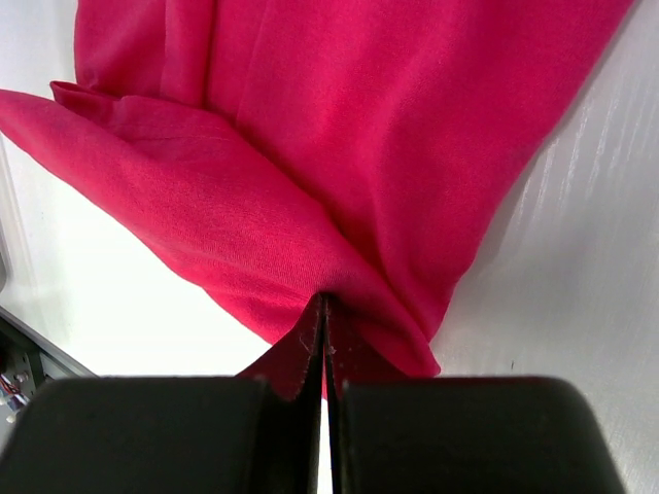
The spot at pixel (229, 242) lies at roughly 15 centimetres from the camera.
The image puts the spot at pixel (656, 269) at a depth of 10 centimetres.
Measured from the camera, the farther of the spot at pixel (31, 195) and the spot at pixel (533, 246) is the spot at pixel (31, 195).
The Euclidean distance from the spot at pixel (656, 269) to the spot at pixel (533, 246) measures 3 centimetres.
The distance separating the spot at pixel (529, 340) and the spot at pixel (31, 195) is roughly 34 centimetres.
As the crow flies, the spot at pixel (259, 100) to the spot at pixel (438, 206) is 8 centimetres.
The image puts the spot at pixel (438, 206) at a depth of 12 centimetres.
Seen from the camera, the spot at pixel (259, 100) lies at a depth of 15 centimetres.
